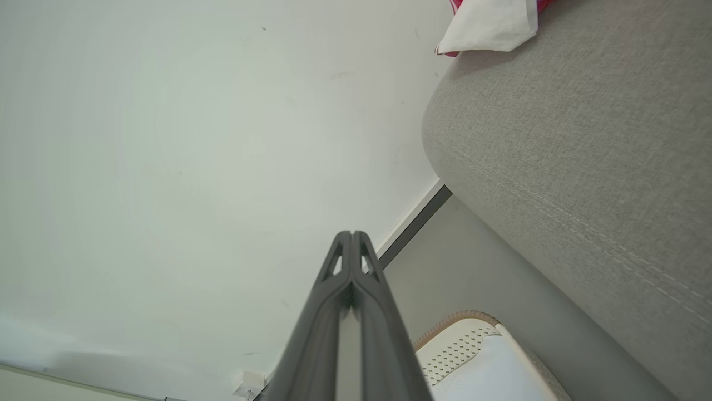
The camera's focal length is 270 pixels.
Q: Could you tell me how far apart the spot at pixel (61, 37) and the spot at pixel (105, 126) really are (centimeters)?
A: 16.7
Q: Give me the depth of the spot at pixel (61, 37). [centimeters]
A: 45.9
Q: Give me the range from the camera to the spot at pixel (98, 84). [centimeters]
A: 50.8
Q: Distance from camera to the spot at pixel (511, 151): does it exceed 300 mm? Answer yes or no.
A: No
